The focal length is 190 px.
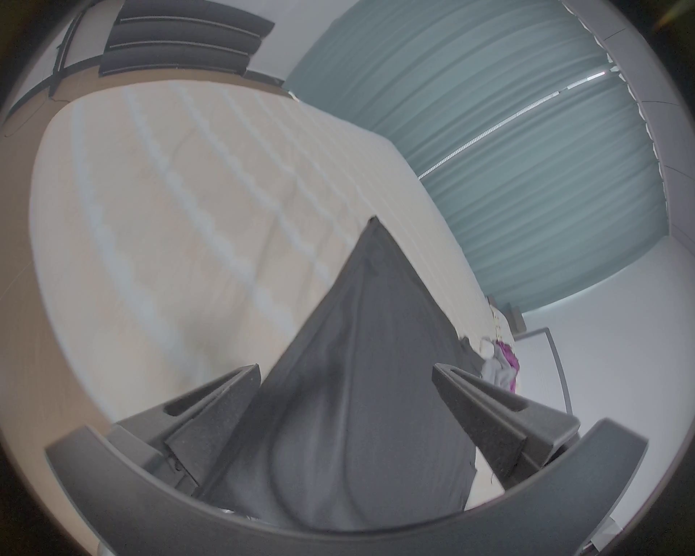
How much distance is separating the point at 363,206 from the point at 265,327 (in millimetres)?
292

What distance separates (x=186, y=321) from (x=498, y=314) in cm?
182.4

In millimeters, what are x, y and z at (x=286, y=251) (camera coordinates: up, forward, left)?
(26, 188, 62)

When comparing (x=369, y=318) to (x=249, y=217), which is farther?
(x=369, y=318)

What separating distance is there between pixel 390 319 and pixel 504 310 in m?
2.078

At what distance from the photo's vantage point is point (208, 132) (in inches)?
6.47

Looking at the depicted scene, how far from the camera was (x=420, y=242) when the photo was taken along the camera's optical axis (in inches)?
20.57

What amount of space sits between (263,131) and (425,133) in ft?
4.812

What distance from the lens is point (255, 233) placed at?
0.168 meters

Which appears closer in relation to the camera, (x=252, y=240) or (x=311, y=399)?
(x=311, y=399)

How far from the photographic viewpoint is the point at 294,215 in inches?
8.49

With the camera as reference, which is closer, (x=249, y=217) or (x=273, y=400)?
(x=273, y=400)

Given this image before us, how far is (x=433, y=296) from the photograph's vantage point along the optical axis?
425mm

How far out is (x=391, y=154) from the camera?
0.889 m

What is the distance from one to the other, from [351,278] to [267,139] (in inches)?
9.76

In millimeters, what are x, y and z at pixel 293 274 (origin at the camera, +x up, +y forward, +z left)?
(3, 184, 54)

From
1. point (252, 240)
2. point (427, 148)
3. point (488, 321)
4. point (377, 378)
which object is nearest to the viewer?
point (252, 240)

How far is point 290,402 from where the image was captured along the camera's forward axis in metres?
0.128

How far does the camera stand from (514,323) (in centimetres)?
142.8

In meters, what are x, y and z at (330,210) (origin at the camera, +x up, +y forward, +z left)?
(0.100, 0.272, 0.025)

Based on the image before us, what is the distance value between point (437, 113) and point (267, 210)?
5.349 ft

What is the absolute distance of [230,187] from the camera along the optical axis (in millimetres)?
166

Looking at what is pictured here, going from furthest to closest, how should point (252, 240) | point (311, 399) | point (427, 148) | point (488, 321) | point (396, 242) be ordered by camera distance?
1. point (427, 148)
2. point (488, 321)
3. point (396, 242)
4. point (252, 240)
5. point (311, 399)
